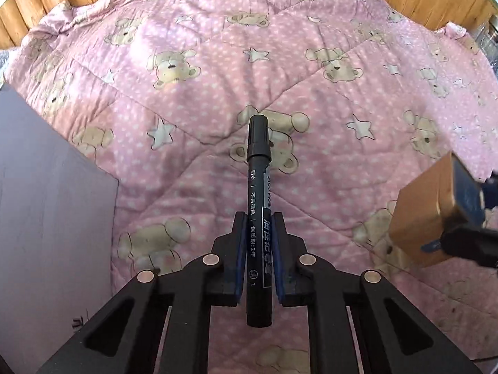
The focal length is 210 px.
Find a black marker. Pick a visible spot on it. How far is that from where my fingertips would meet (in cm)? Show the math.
Where the fingertips would meet: pixel (257, 218), depth ≈ 13.1 cm
Black marker: pixel (258, 154), depth ≈ 13.1 cm
Forward = object depth - fingertip depth = 13.1 - 13.1 = 0.0 cm
Right of the fingertips ≈ 0.1 cm
Down from the fingertips ≈ -4.0 cm
Straight-line distance = sqrt(forward^2 + right^2 + down^2) = sqrt(0.0^2 + 0.1^2 + (-4.0)^2) = 4.0 cm
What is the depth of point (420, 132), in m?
0.178
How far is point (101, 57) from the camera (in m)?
0.196
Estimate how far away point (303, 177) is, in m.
0.152
